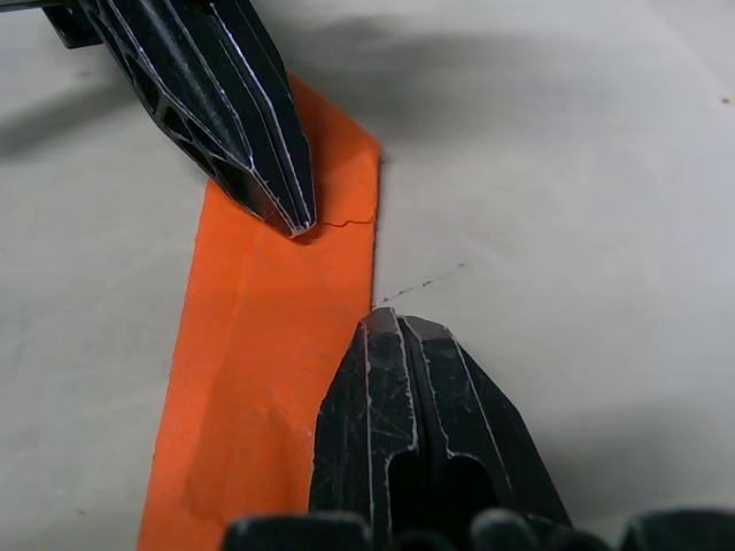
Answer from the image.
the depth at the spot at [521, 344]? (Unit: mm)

I'd say 108 mm.

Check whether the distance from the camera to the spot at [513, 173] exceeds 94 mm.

Yes

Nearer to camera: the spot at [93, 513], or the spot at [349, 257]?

The closer one is the spot at [93, 513].

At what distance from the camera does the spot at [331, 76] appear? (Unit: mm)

About 138 mm from the camera.

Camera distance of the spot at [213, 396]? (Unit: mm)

Close to 86 mm.

